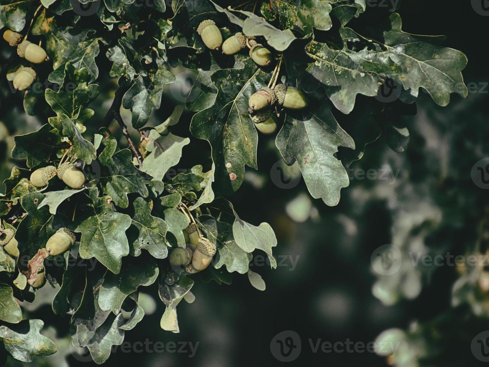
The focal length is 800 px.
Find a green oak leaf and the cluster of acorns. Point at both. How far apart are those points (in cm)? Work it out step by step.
Green oak leaf: pixel (231, 123), depth: about 55.6 cm
Cluster of acorns: pixel (233, 43), depth: about 54.9 cm
Gap in the image plane: about 5.4 cm
Depth gap = 55.6 - 54.9 = 0.7 cm
Total distance = sqrt(gap in the image plane^2 + depth gap^2) = sqrt(5.4^2 + 0.7^2) = 5.4 cm
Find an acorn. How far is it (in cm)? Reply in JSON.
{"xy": [290, 97], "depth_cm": 53.9}
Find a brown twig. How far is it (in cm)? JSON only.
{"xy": [121, 123], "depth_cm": 61.8}
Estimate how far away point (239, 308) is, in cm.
75.2
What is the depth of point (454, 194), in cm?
74.5
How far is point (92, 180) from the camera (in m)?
0.550
